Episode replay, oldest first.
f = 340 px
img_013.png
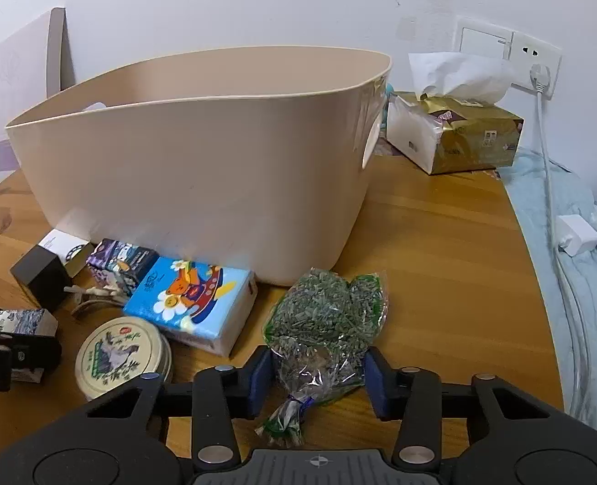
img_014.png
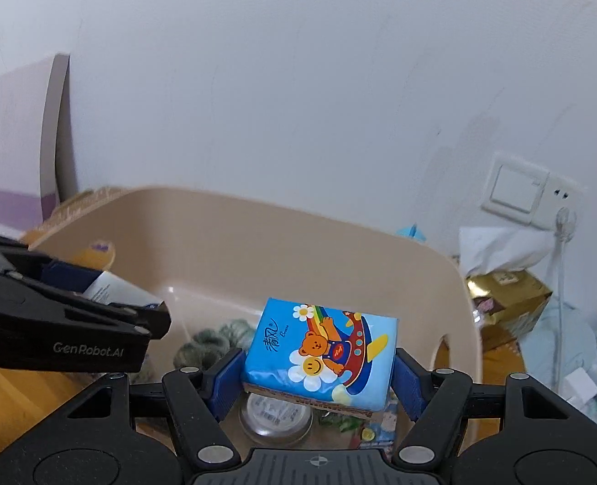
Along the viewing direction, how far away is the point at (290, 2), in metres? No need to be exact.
0.39 m.
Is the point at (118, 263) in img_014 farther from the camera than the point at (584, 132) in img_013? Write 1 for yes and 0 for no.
0
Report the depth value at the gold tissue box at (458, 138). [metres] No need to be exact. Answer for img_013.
0.30 m.
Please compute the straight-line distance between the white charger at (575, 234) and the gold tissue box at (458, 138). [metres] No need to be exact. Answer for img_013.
0.19 m.
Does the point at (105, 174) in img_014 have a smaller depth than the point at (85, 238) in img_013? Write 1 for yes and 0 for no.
0
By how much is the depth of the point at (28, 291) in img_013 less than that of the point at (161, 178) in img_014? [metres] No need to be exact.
0.40 m.
